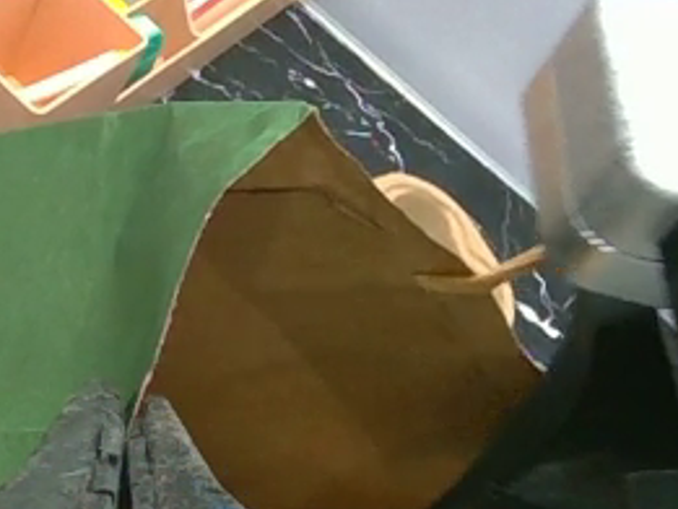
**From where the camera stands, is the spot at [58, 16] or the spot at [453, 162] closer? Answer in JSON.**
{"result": "spot at [58, 16]"}

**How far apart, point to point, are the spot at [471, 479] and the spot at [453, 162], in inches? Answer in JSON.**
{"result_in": 19.7}

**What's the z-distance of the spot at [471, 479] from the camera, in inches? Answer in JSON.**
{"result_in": 10.2}

